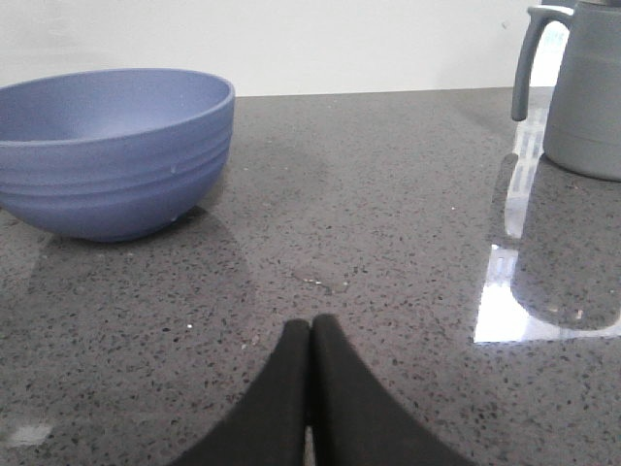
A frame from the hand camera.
If the gripper moved left, as seen from its wrist camera, would that carry it toward the grey jug? No.
Drag the light-blue bowl at (111, 152) horizontally toward the nearest side edge of the frame. Which of its sides is at the front, left or right? Left.
